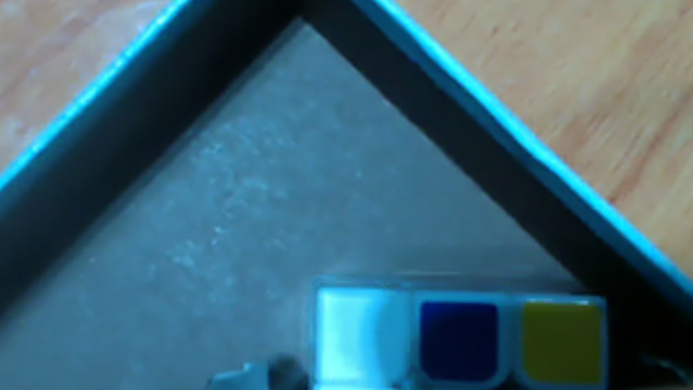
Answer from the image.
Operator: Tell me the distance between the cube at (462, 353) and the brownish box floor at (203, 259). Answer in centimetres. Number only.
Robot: 8.3
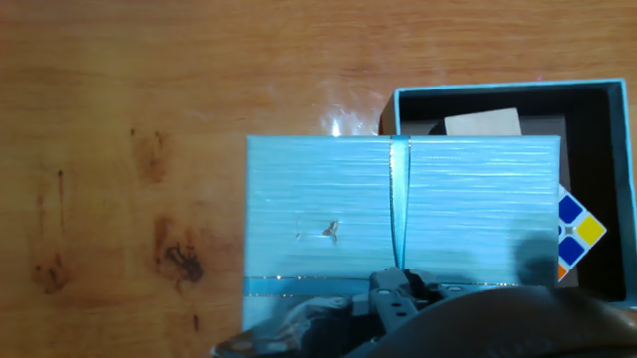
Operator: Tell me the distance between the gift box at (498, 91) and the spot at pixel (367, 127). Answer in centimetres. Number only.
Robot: 10.2
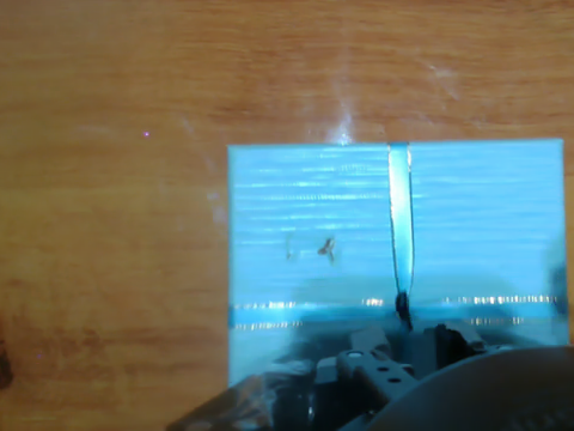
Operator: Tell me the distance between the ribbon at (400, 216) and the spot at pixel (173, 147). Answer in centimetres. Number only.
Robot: 15.3
